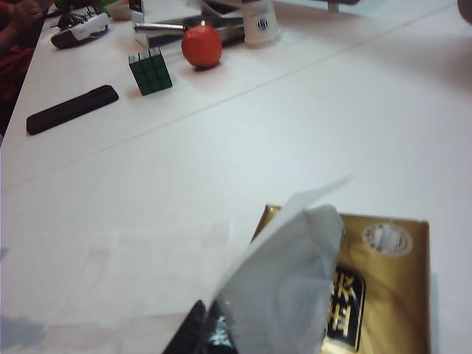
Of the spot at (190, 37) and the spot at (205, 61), the spot at (205, 61) is lower.
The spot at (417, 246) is 5.9 centimetres above the tabletop.
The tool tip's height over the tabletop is 12.8 centimetres.
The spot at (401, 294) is 6.1 centimetres above the tabletop.
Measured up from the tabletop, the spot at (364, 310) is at 6.4 centimetres.
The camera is 21.2 centimetres above the tabletop.
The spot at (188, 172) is 0.0 centimetres above the tabletop.
